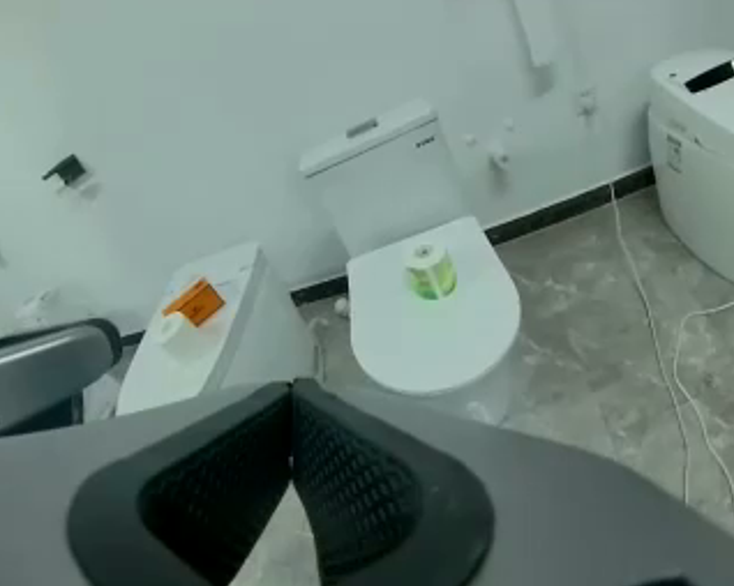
how about the point at (42, 278), is it farther than 3000 mm from the camera
No
What's the as-the-crow-flies distance from the point at (409, 356) to the point at (31, 218)?
1930 mm
How far does the camera sit from the point at (562, 10)?
816 mm
Which is closer to where the photo was taken from, the point at (550, 178) or the point at (109, 21)?
The point at (109, 21)
The point at (31, 218) — depth?
1264 mm
i need the depth for the point at (361, 86)
979 mm
